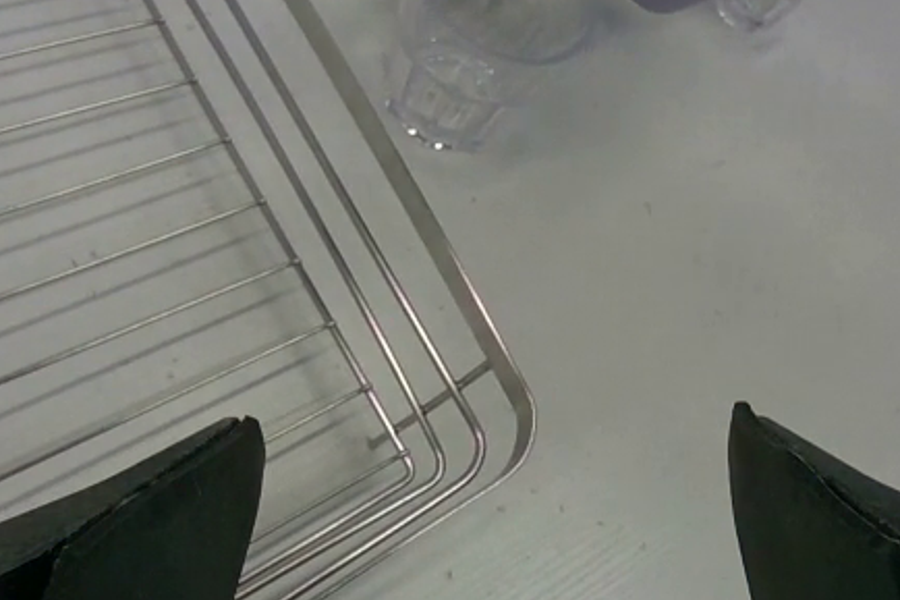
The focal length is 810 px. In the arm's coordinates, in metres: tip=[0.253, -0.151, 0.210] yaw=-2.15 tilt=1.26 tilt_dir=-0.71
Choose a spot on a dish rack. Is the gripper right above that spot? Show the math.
Dish rack: pixel (119, 250)
Where the gripper would land: (323, 578)
Offset right in the image ≈ -0.093 m
Offset up in the image ≈ 0.126 m
Image right, in the arm's axes = (cos(yaw), sin(yaw)) = (cos(-2.15), sin(-2.15)) = (-0.547, -0.837)
Image up, in the arm's axes = (-sin(yaw), cos(yaw)) = (0.837, -0.547)
Move = offset right · image right + offset up · image up = -0.093 · (-0.547, -0.837) + 0.126 · (0.837, -0.547) = (0.156, 0.009) m
Target = tip + move = (0.253, -0.151) + (0.156, 0.009) = (0.409, -0.142) m
Distance to move = √(0.156² + 0.009²) = 0.156 m
Lined up (within 0.02 m)? 0.156 ≥ 0.02, so no
